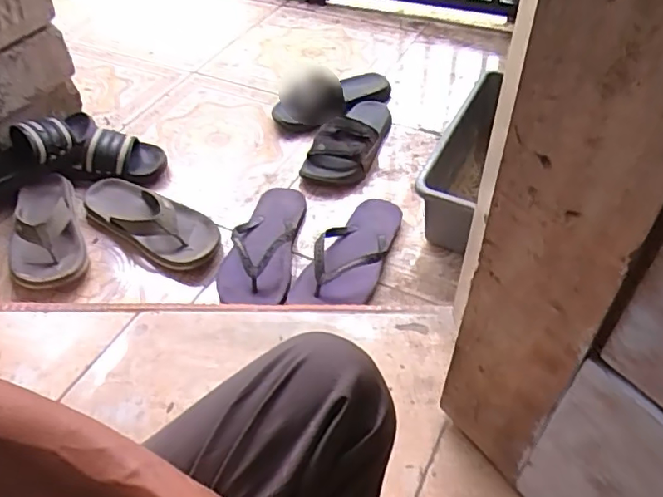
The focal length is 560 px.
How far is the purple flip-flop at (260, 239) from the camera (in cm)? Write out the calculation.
Opposite edges: (273, 188), (248, 304)
Real span ~ 18.4 cm
Span in pixels = sqrt((273 - 248)**2 + (304 - 188)**2) = 119 px
Depth = focal length * real span / span in pixels = 560 * 18.4 / 119 = 86.6 cm
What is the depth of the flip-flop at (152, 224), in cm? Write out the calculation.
Opposite edges: (85, 191), (213, 255)
Real span ~ 22.9 cm
Span in pixels = sqrt((213 - 85)**2 + (255 - 191)**2) = 143 px
Depth = focal length * real span / span in pixels = 560 * 22.9 / 143 = 89.7 cm
